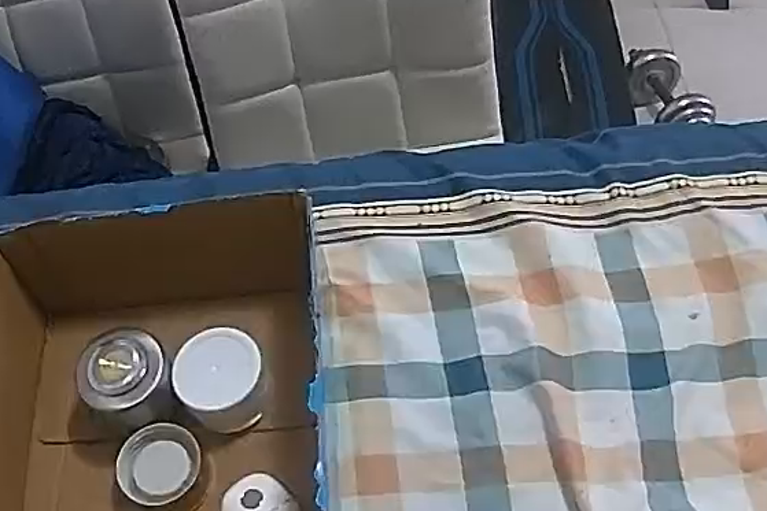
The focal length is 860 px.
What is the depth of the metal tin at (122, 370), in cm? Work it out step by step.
Actual span ≈ 7.4 cm
Edge pixels: (120, 328), (125, 432)
Span in pixels = √((125 − 120)² + (432 − 328)²) = 104 px
Distance from the camera = focal length × actual span / span in pixels = 860 × 7.4 / 104 = 61.2 cm
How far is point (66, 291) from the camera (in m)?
0.64
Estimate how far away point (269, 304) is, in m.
0.66
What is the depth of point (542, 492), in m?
0.56
